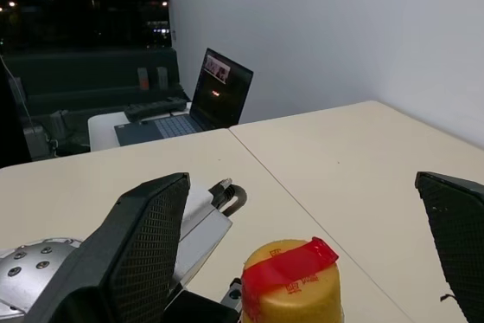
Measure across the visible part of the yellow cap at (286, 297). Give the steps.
True size ≈ 3.0 cm
Edges: (243, 297), (340, 297)
Size in pixels = 340 − 243 = 97 px
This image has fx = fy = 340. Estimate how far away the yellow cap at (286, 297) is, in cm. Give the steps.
Depth = focal length × true size / size in pixels = 340 × 3.0 / 97 = 10.5 cm
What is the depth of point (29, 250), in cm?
14.9
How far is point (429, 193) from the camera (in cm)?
9.6
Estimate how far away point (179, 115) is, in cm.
105.1
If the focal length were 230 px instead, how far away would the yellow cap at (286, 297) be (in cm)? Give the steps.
Depth = focal length × true size / size in pixels = 230 × 3.0 / 97 = 7.1 cm
